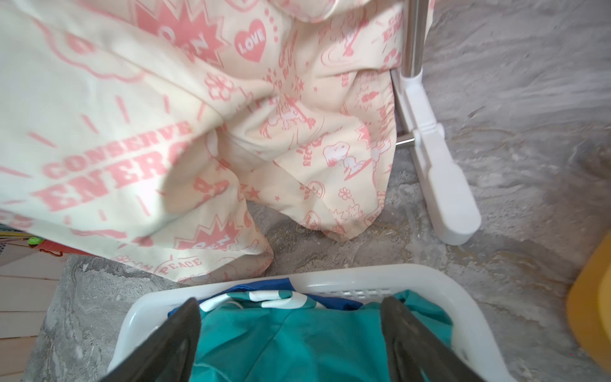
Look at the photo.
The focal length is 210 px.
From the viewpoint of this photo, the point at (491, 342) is 5.0 inches away.
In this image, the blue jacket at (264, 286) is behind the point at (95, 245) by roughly 1.9 inches.
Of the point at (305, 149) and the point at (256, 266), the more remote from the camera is the point at (256, 266).
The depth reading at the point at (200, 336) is 6.3 inches.
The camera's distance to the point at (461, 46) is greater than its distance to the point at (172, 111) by 9.4 inches.
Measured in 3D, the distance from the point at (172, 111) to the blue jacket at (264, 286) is 5.6 inches.
